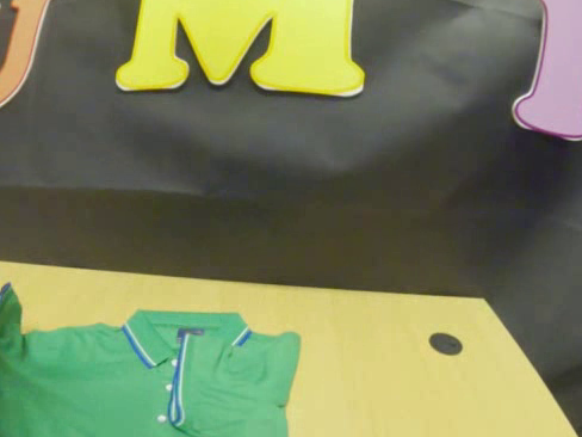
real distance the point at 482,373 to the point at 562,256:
28 cm
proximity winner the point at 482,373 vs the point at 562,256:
the point at 482,373
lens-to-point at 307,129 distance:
50 cm
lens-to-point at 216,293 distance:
60 cm
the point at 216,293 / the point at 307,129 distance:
32 cm
